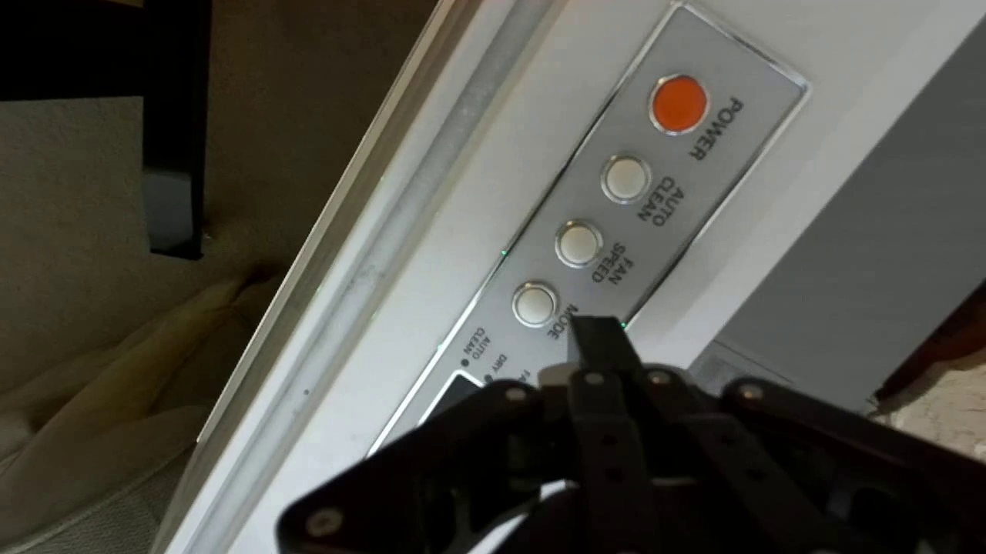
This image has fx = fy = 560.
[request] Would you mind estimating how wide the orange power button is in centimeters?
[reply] 1.8cm
